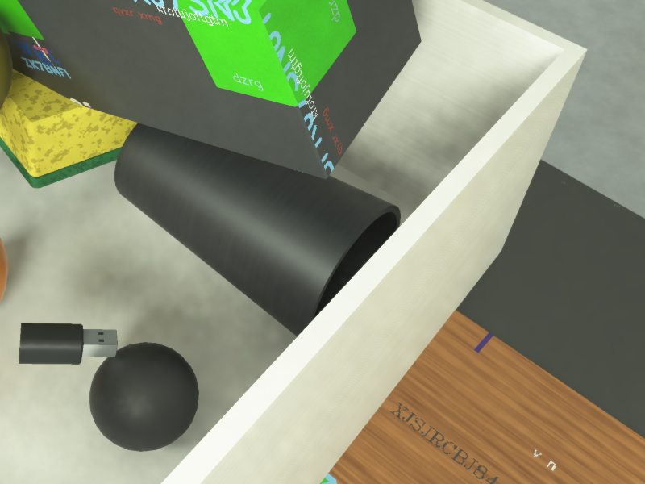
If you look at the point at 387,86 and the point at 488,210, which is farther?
the point at 488,210

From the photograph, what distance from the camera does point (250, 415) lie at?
0.205 metres

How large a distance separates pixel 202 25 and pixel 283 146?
5.1 centimetres

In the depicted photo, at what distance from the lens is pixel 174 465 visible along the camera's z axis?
31.9 cm

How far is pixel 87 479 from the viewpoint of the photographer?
0.311 metres

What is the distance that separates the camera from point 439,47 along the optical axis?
360mm

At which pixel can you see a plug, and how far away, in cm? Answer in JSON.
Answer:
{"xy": [64, 343], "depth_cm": 29.3}

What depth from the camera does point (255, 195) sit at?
33.3 cm

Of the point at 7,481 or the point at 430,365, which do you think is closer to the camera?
the point at 7,481

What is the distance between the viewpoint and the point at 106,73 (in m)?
0.312

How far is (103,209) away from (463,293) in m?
0.172

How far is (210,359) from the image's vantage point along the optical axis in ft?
1.154

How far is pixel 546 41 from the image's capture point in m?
0.329

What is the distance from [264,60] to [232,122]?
0.045 metres

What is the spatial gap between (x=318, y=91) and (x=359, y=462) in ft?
0.489

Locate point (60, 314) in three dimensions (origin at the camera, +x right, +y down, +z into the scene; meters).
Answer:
(-0.111, 0.030, 0.357)

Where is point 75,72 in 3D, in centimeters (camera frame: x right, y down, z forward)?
(-9.5, -6.5, 32.6)

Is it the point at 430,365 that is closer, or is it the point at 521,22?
the point at 521,22
